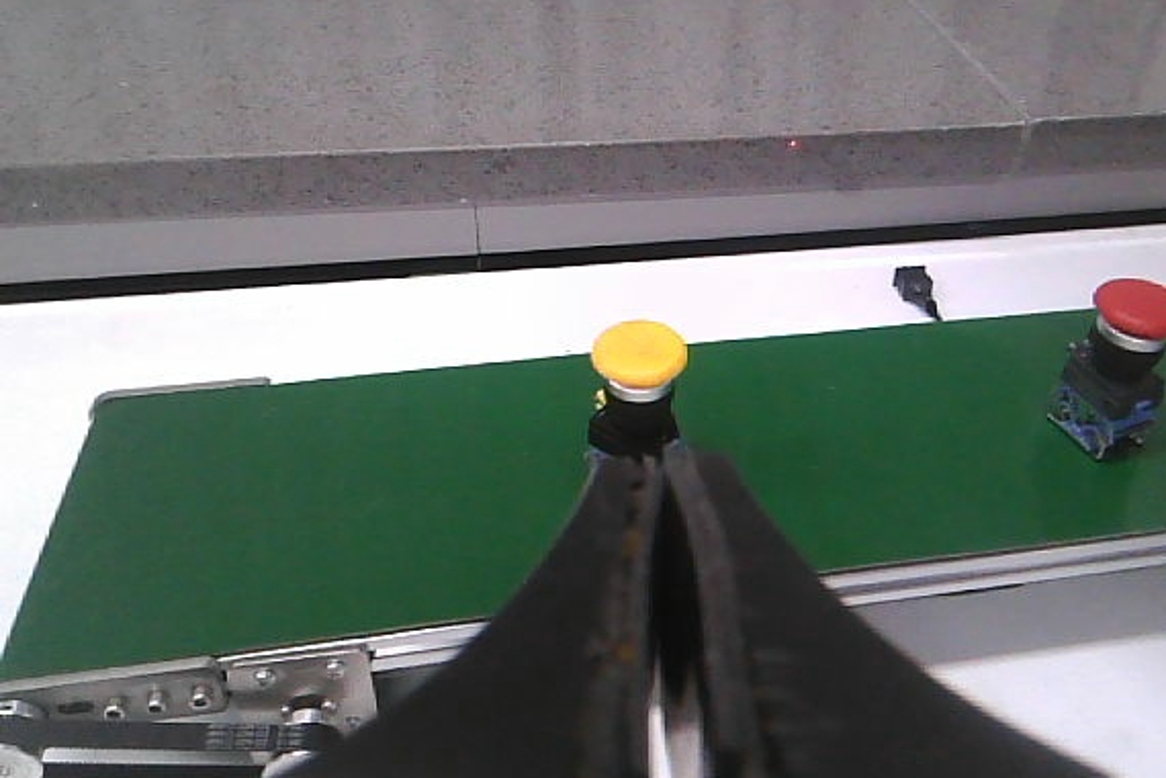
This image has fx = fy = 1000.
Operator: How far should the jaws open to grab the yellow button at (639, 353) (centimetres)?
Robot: That'd be about 3.5 centimeters.
